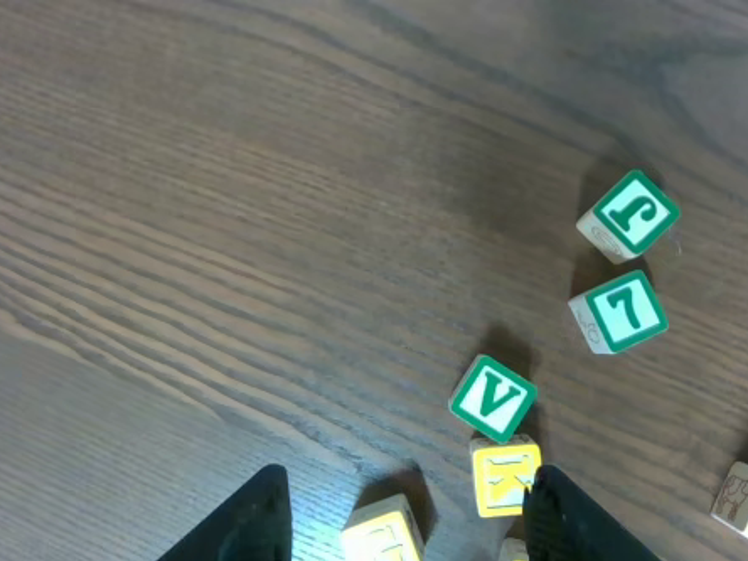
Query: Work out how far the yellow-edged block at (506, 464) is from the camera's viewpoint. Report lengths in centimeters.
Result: ~24.5 centimeters.
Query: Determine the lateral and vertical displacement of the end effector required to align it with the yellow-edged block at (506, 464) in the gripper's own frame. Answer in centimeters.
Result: Right 4.7 centimeters; down 10.0 centimeters.
